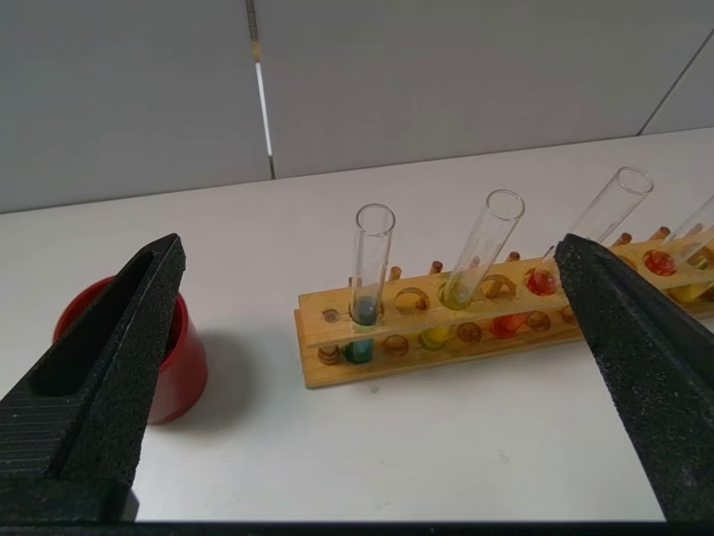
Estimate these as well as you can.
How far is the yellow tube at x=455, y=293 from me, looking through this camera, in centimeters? I'd say 29.6 cm.
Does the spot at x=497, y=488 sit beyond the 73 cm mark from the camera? No.
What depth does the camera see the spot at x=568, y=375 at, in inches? 15.3 in, roughly.
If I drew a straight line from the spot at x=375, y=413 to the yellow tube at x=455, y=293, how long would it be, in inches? That's roughly 4.8 in.
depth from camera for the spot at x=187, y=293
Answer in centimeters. The camera is 40.7 cm from the spot at x=187, y=293.
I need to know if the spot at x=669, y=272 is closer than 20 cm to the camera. No.
